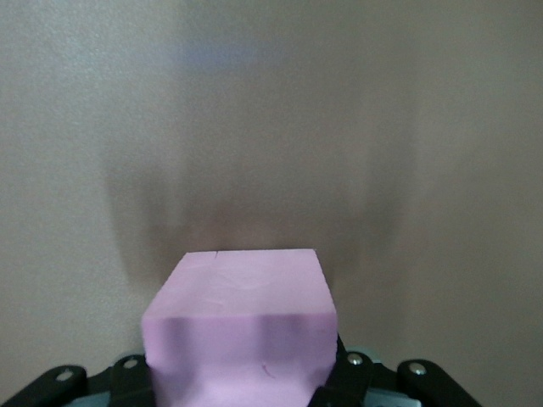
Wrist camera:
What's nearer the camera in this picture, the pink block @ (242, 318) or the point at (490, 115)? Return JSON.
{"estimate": "pink block @ (242, 318)"}
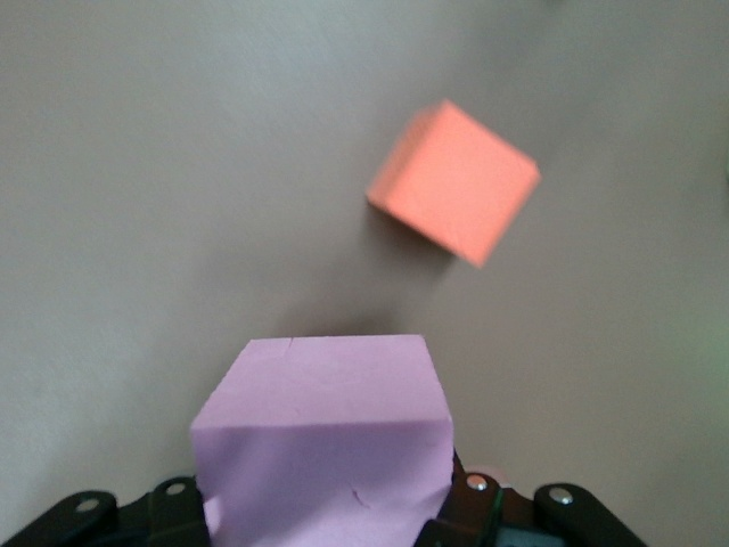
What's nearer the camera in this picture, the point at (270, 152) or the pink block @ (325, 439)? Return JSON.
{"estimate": "pink block @ (325, 439)"}
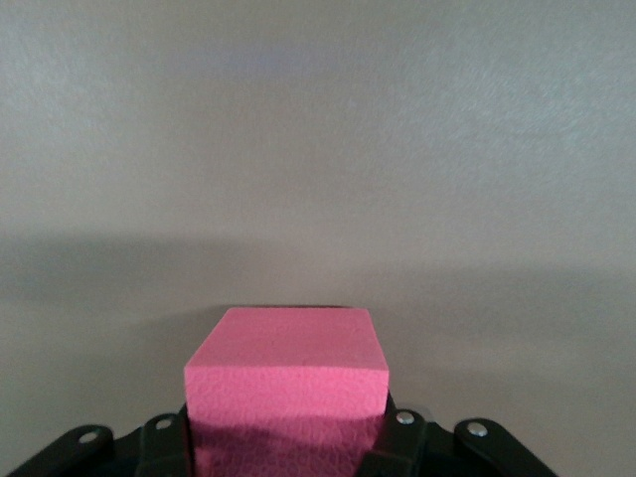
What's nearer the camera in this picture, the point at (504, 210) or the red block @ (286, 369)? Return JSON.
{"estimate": "red block @ (286, 369)"}
